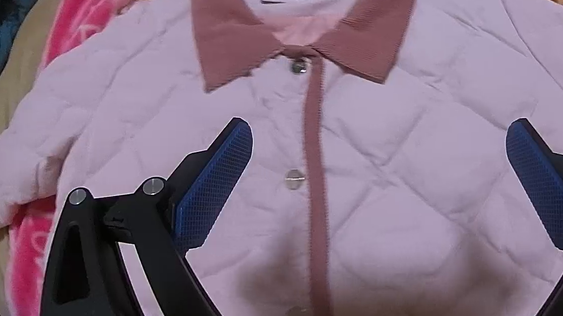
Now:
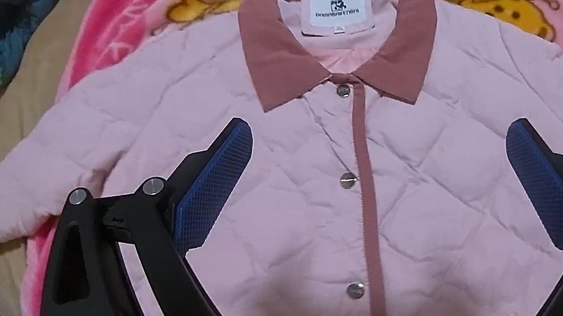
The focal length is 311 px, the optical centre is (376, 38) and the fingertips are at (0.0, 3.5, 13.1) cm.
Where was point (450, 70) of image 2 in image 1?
[434, 40]
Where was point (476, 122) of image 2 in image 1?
[463, 107]
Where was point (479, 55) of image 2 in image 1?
[472, 21]
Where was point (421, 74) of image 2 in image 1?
[394, 45]
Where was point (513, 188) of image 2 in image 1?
[510, 196]
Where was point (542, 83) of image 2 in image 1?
[551, 55]
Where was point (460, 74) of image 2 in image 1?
[447, 46]
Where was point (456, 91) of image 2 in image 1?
[441, 67]
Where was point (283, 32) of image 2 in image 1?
out of view
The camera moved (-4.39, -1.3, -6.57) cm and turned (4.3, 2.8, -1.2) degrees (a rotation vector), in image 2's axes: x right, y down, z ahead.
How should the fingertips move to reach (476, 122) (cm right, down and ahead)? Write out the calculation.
Same point in image 1: (463, 107)
Lens distortion: too large to triangulate
Depth ≈ 28.6 cm
Right of the camera ≈ 9.7 cm
Down from the camera ≈ 8.2 cm
Offset = (right, down, depth) - fingertips = (9.7, 8.2, 28.6) - (0.0, 3.5, 13.1) = (9.7, 4.7, 15.5) cm
Is that point where the fingertips would close? no
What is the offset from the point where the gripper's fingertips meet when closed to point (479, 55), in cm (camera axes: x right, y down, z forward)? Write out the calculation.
Same point in image 1: (472, 21)
Lens distortion: too large to triangulate
Depth ≈ 33.6 cm
Right of the camera ≈ 11.5 cm
Down from the camera ≈ 1.9 cm
Offset = (right, down, depth) - fingertips = (11.5, 1.9, 33.6) - (0.0, 3.5, 13.1) = (11.5, -1.6, 20.5) cm
Is that point where the fingertips would close? no
